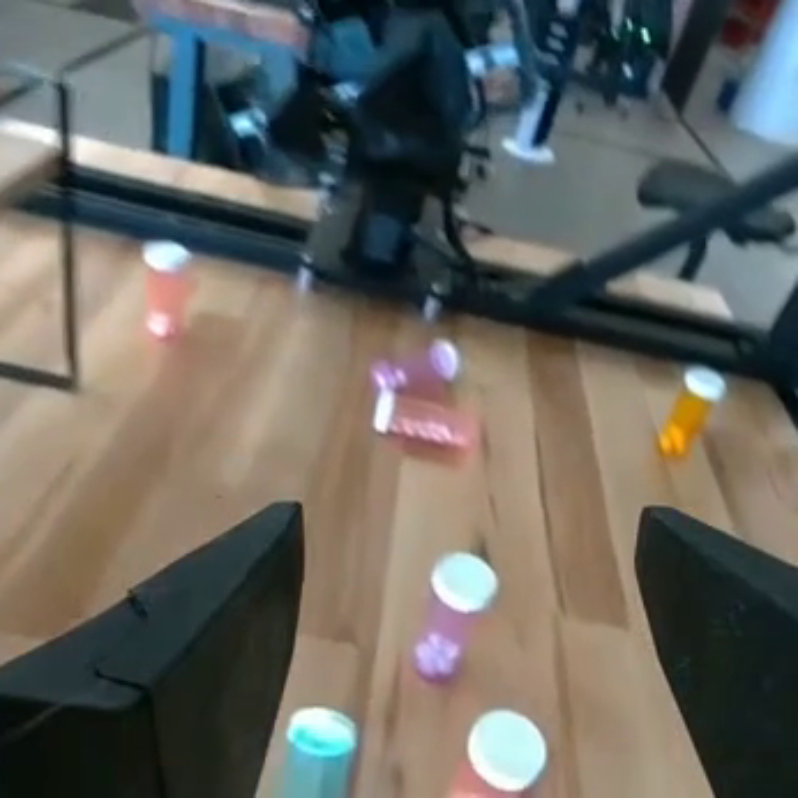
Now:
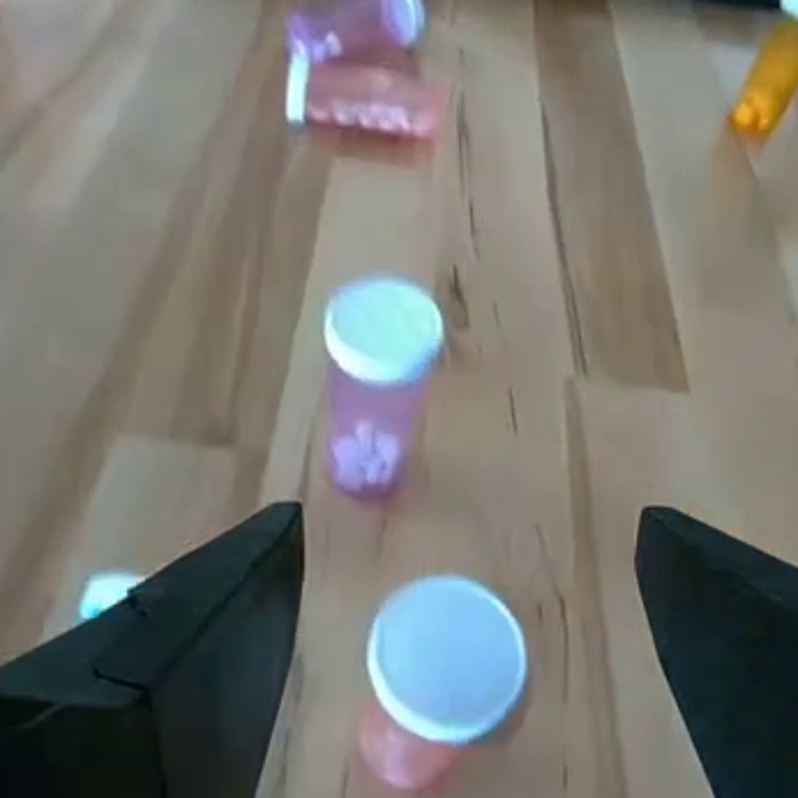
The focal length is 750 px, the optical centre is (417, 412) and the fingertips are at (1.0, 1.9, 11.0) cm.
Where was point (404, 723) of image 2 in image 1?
[487, 780]
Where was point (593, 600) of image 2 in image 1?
[571, 754]
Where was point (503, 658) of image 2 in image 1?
[535, 747]
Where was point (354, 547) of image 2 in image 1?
[429, 711]
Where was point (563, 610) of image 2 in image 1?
[553, 757]
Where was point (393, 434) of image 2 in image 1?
[454, 642]
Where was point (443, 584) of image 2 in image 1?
[497, 714]
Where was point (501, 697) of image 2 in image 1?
[534, 768]
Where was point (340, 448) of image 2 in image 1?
[420, 649]
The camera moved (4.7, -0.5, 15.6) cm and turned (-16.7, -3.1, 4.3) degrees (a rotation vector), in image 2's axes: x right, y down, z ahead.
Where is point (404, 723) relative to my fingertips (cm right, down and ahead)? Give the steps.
Same point in image 1: (487, 780)
Lens distortion: small
With the camera's turn undone = (487, 780) rotated by (16.7, 3.1, -4.3) degrees = (538, 531)
Shift in y = 531 − 723 = -192 px
Pixels from centre = 531 − 412 = 119 px
Depth = (focal length × move down − pixels from centre × move ahead) ÷ shift = (750 × (-0.5) − 119 × 15.6) ÷ (-192) = (-375 − 1856.4) ÷ (-192) = -2231.4 ÷ (-192) = 11.6 cm
Right of the camera = (x − centre x) × depth ÷ focal length = (404 − 417) × 11.6 ÷ 750 = -0.2 cm
Down from the camera = (y − centre y) × depth ÷ focal length = (723 − 412) × 11.6 ÷ 750 = 4.8 cm
Offset = (right, down, depth) − fingertips = (-0.2, 4.8, 11.6) − (1.0, 1.9, 11.0) = (-1.2, 2.9, 0.6) cm
Would the fingertips close on that exact spot? no
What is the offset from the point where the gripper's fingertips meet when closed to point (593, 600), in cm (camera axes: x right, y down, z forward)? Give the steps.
Same point in image 1: (571, 754)
Lens distortion: small
With the camera's turn undone = (571, 754) rotated by (16.7, 3.1, -4.3) degrees = (616, 505)
Shift in y = 505 − 600 = -95 px
Pixels from centre = 505 − 412 = 93 px
Depth = (focal length × move down − pixels from centre × move ahead) ÷ shift = (750 × (-0.5) − 93 × 15.6) ÷ (-95) = (-375 − 1450.8) ÷ (-95) = -1825.8 ÷ (-95) = 19.2 cm
Right of the camera = (x − centre x) × depth ÷ focal length = (593 − 417) × 19.2 ÷ 750 = 4.5 cm
Down from the camera = (y − centre y) × depth ÷ focal length = (600 − 412) × 19.2 ÷ 750 = 4.8 cm
Offset = (right, down, depth) − fingertips = (4.5, 4.8, 19.2) − (1.0, 1.9, 11.0) = (3.5, 2.9, 8.2) cm
Would the fingertips close on that exact spot? no
